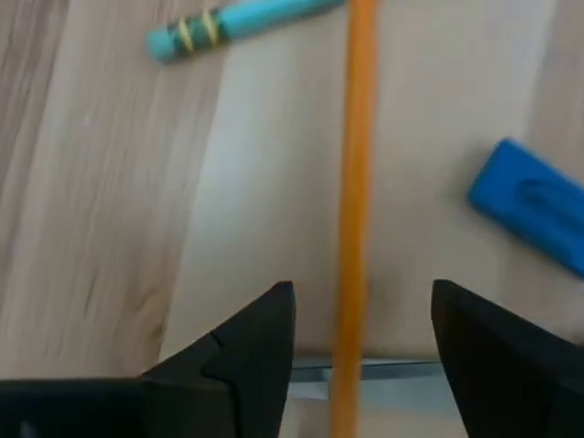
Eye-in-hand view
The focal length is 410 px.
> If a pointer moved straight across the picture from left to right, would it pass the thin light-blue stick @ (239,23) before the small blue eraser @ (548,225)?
Yes.
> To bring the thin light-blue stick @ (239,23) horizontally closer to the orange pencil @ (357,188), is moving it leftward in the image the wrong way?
Yes.
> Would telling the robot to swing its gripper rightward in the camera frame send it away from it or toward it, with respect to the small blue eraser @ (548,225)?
Toward it.
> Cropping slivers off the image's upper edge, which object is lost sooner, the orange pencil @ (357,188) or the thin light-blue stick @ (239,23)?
The thin light-blue stick.
